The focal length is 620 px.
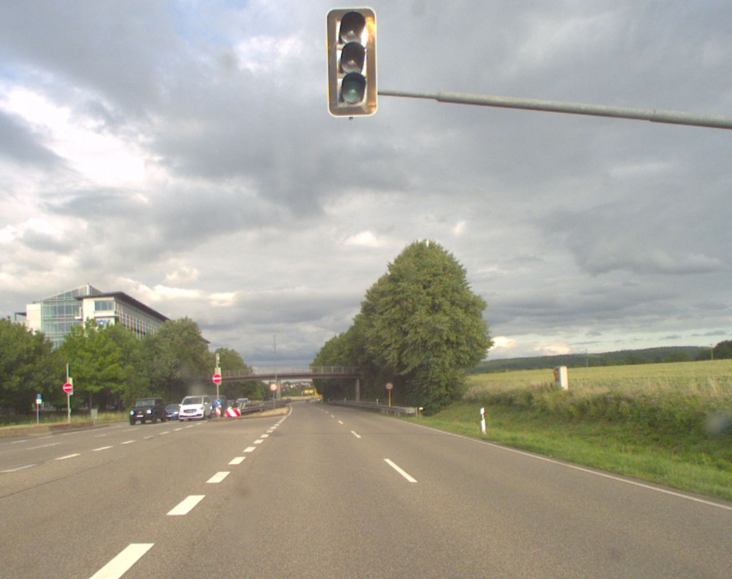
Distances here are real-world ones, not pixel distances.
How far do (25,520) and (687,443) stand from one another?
15671mm

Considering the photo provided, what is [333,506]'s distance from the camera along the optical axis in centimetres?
810

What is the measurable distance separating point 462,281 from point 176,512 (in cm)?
4530

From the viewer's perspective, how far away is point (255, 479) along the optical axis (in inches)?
427

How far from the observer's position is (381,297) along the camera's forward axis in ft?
169

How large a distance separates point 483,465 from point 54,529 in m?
8.91

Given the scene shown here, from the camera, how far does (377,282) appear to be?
5628 cm

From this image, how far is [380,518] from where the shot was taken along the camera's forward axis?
24.2 ft

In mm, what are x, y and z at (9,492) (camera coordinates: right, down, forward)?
(-6062, 3362, 9495)

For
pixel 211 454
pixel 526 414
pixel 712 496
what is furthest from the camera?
pixel 526 414

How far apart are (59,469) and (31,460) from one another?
355 centimetres

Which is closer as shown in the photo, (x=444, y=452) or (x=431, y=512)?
(x=431, y=512)

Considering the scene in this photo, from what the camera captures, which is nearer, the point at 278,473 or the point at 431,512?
the point at 431,512

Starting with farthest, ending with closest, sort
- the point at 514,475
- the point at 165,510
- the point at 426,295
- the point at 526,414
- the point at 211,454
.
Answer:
the point at 426,295
the point at 526,414
the point at 211,454
the point at 514,475
the point at 165,510

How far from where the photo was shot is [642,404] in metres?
20.4

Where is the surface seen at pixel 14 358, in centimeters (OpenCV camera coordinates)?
(-3088, 579, 5074)

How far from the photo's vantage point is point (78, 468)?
42.6ft

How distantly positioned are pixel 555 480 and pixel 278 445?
1001cm

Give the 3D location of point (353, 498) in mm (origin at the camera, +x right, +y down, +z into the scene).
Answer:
(-202, 3086, 8936)

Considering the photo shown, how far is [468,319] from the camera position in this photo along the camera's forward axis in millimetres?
45690

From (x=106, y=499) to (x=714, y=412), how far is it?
1480cm

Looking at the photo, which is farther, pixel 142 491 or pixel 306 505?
pixel 142 491

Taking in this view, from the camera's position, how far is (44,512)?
777 centimetres
